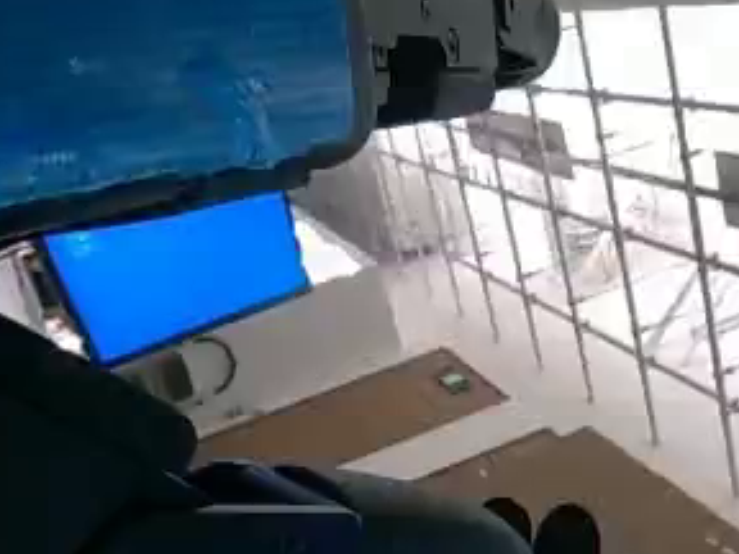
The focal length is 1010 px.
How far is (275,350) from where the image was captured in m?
4.104

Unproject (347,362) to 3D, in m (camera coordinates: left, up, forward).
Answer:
(0.092, -0.373, 4.322)

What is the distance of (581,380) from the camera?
427.7cm

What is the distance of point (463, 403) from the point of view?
160.64 inches

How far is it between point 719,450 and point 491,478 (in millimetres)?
877

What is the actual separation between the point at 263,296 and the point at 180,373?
242.1 centimetres

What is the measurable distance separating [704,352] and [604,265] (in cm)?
66.0

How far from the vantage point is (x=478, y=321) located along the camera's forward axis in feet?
16.056

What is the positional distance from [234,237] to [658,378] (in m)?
2.970

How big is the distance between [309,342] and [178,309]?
9.230ft

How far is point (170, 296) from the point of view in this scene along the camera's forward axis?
1.374 m

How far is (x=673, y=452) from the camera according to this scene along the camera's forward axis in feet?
12.043

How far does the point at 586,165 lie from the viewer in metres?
4.175

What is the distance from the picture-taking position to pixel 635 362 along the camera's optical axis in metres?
4.152

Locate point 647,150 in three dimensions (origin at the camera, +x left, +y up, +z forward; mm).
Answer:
(-1060, 479, 3857)

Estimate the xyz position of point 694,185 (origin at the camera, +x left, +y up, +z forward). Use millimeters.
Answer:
(-1169, 325, 3639)

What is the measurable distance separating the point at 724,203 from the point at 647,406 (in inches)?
33.75

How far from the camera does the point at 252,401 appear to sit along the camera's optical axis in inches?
160.27
